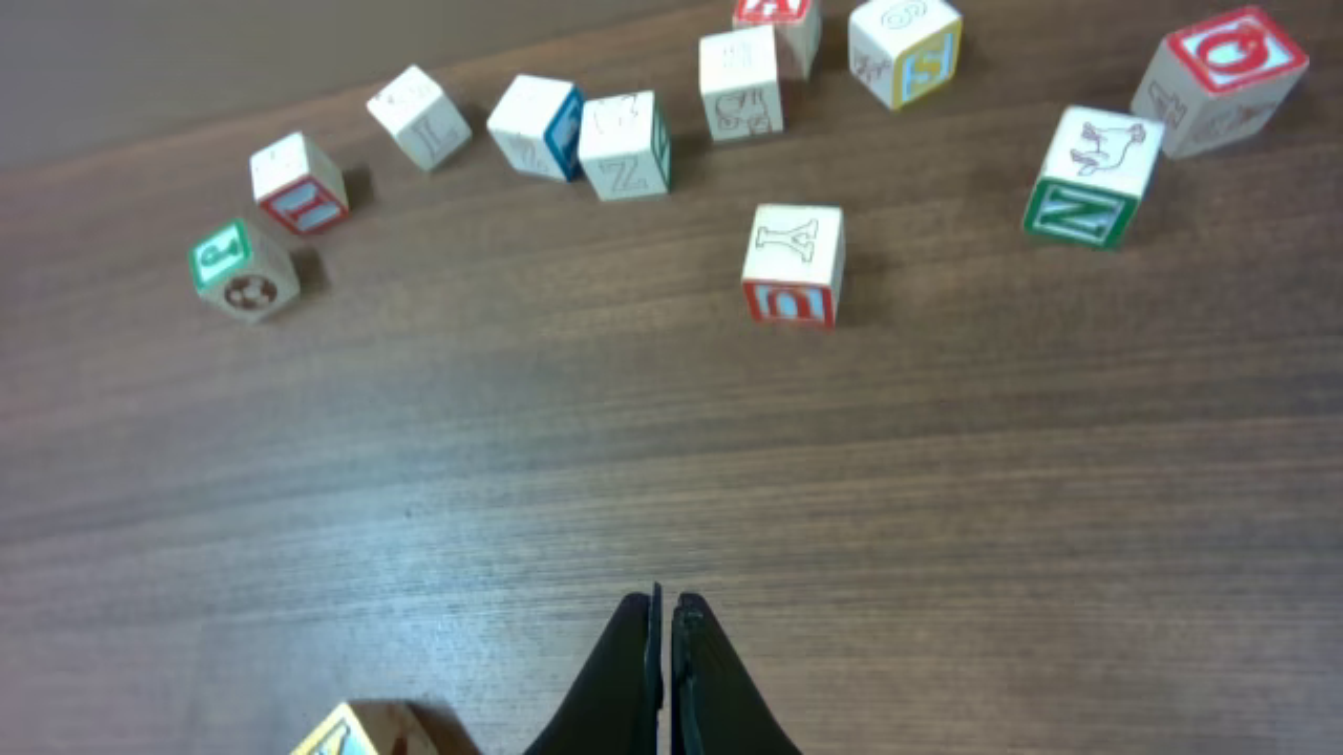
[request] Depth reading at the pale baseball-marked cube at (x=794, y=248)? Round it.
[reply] 0.23 m.
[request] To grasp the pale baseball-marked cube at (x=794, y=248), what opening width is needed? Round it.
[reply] 0.03 m.
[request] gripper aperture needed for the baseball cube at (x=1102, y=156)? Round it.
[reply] 0.03 m.
